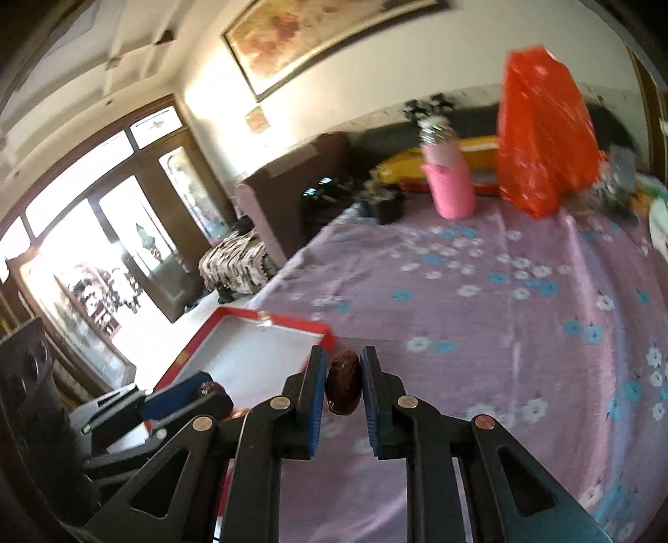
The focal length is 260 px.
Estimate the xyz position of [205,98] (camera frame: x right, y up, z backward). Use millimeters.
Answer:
(-1648, 2304, -2163)

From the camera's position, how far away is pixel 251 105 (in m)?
2.011

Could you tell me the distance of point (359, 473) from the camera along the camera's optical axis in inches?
7.08

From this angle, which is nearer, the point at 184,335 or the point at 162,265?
the point at 184,335

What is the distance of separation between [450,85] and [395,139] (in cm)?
56.1

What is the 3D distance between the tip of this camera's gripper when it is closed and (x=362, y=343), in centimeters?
17.7

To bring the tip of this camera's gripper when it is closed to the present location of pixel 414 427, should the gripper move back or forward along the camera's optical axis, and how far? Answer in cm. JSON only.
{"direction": "back", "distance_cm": 6.0}

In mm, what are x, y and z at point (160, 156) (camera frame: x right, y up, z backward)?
(-2280, 1648, -2326)

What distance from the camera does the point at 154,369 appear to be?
201.6 cm

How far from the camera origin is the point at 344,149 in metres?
1.766

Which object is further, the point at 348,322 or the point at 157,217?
the point at 157,217

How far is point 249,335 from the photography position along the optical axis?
38.6 cm

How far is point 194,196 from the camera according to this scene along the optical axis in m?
2.826

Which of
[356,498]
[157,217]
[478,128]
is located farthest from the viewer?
[157,217]

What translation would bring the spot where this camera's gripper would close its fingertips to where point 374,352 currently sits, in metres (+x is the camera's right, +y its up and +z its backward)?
(0.015, 0.006, 0.013)

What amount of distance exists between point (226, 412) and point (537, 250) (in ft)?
1.305

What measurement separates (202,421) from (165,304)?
3.320 metres

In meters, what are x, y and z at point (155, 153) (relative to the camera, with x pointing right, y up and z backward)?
(-2.332, 1.691, -2.266)

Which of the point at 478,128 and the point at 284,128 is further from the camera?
the point at 284,128

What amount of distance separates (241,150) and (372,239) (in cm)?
282.4

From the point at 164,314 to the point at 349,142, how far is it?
2806mm

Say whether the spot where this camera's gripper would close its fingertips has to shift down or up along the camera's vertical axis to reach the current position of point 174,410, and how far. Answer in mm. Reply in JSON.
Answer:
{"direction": "down", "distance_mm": 46}

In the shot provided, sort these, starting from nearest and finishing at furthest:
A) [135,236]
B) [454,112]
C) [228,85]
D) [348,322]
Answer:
[348,322] → [454,112] → [228,85] → [135,236]

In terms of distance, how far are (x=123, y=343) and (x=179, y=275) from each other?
1866 mm

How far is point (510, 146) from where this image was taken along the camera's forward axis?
0.300 meters

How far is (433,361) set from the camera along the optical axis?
243mm

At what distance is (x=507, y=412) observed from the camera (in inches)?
6.53
